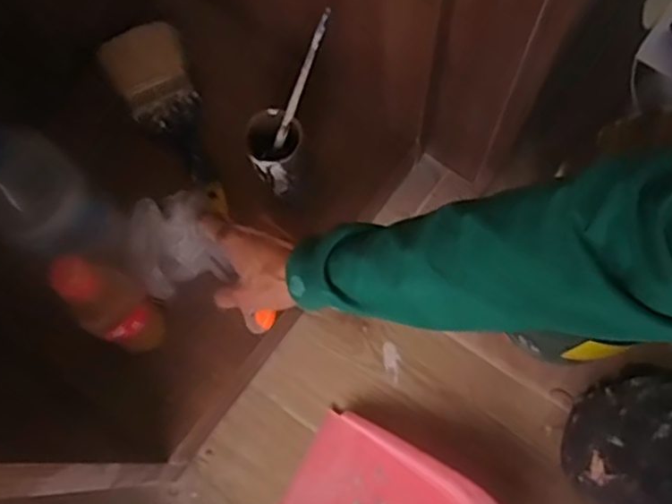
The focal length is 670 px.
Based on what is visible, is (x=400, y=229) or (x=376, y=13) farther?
(x=376, y=13)

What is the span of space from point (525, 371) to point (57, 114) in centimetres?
52.8

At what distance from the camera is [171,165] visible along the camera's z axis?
0.69 meters

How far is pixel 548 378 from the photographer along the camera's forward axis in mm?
683

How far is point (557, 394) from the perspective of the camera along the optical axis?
67.9 centimetres

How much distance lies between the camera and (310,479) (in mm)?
675

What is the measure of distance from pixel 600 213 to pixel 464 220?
0.09m

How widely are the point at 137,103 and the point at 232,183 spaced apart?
125 millimetres

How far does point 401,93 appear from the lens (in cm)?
64.8

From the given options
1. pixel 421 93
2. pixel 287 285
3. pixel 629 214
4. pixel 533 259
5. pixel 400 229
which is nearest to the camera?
pixel 629 214

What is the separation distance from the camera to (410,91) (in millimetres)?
640

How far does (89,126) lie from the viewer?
675mm

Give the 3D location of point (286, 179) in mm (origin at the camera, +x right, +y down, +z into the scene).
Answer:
(-46, -68, 650)

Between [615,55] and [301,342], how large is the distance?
1.651 ft

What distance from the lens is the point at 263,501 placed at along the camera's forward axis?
0.68m

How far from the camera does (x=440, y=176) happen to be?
0.76 metres

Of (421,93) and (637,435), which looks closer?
(637,435)

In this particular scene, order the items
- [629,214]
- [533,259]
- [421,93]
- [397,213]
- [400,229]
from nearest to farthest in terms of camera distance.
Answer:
[629,214] → [533,259] → [400,229] → [421,93] → [397,213]

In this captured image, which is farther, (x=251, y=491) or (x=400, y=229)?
(x=251, y=491)

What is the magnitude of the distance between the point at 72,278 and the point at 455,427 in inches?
15.67

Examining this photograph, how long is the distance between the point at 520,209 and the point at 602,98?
531 mm

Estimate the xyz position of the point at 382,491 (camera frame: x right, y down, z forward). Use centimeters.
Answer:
(4.7, 23.9, 65.8)

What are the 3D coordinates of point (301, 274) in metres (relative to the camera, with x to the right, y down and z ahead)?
(-0.025, 0.017, 0.511)
